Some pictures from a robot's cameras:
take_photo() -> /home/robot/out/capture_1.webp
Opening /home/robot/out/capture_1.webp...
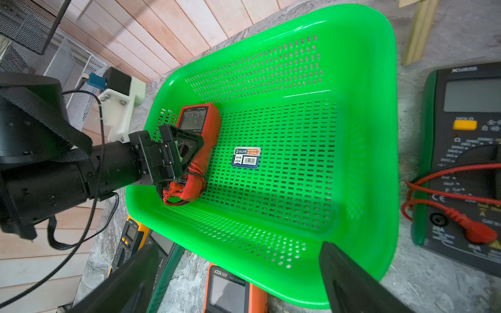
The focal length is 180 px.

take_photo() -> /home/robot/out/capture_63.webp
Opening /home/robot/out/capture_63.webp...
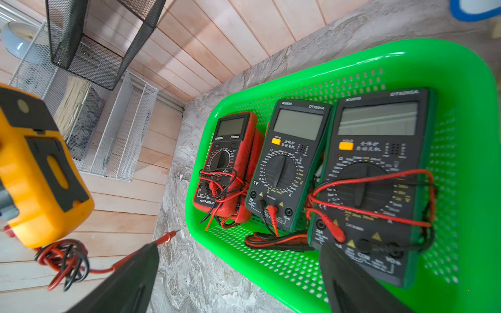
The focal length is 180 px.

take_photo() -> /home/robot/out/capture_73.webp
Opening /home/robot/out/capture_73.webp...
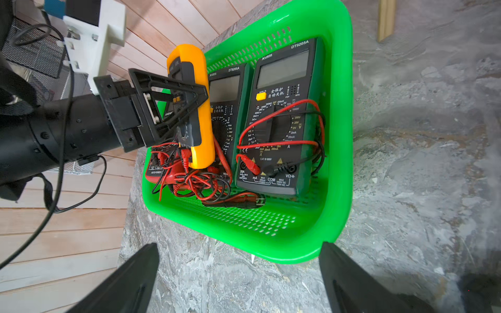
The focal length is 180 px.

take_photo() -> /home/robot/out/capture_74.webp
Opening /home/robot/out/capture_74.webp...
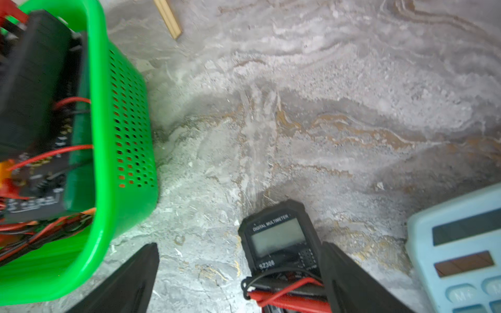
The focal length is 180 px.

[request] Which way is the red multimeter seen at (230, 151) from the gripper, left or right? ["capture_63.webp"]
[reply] Left.
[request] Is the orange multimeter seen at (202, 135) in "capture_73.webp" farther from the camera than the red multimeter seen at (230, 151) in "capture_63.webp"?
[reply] Nope.
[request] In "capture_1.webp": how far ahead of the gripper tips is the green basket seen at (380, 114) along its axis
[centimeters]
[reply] 7.2 cm.
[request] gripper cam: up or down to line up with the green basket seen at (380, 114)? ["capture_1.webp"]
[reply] Up.
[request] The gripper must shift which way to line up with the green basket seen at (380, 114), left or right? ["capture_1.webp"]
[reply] Right.
